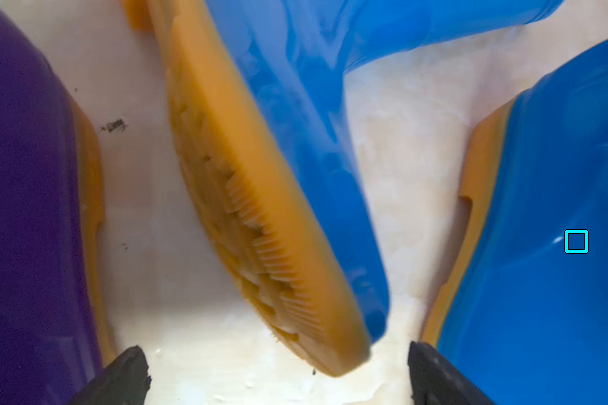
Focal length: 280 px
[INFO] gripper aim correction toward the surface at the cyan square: Right: 13.7 cm; up: 1.7 cm.
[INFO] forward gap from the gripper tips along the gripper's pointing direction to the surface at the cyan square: 4.5 cm.
